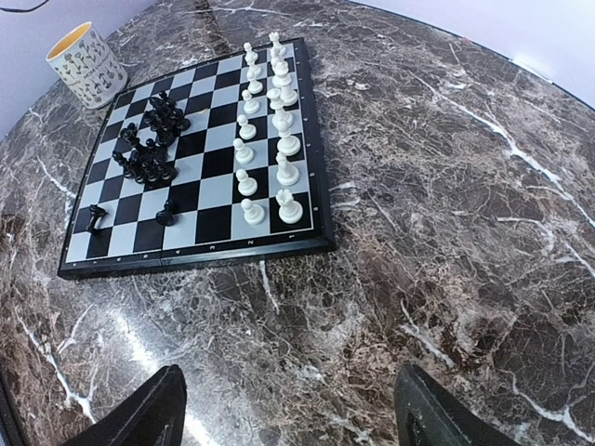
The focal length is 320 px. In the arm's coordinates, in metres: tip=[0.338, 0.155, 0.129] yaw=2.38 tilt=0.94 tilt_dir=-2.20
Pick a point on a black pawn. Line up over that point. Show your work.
Black pawn: at (164, 217)
Spot straight below the gripper: (323, 381)
Error right in the picture: about -0.124 m
Error up in the picture: about 0.124 m
Picture right, in the arm's axes = (cos(yaw), sin(yaw)) = (cos(2.38), sin(2.38)) = (-0.724, 0.690)
Picture up, in the arm's axes = (-sin(yaw), cos(yaw)) = (-0.690, -0.724)
Move = error right * picture right + error up * picture up = -0.124 * (-0.724, 0.690) + 0.124 * (-0.690, -0.724) = (0.004, -0.175) m
Target = tip + move = (0.338, 0.155) + (0.004, -0.175) = (0.342, -0.020) m
Length of the move = sqrt(0.004^2 + (-0.175)^2) = 0.175 m
Lined up to begin with (within 0.02 m)? 0.175 >= 0.02, so no
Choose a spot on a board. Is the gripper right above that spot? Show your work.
Board: at (209, 232)
Spot straight below the gripper: (323, 381)
Error right in the picture: about -0.085 m
Error up in the picture: about 0.112 m
Picture right, in the arm's axes = (cos(yaw), sin(yaw)) = (cos(2.38), sin(2.38)) = (-0.724, 0.690)
Picture up, in the arm's axes = (-sin(yaw), cos(yaw)) = (-0.690, -0.724)
Move = error right * picture right + error up * picture up = -0.085 * (-0.724, 0.690) + 0.112 * (-0.690, -0.724) = (-0.016, -0.140) m
Target = tip + move = (0.338, 0.155) + (-0.016, -0.140) = (0.322, 0.015) m
Length of the move = sqrt((-0.016)^2 + (-0.140)^2) = 0.141 m
Lined up (within 0.02 m)? 0.141 >= 0.02, so no
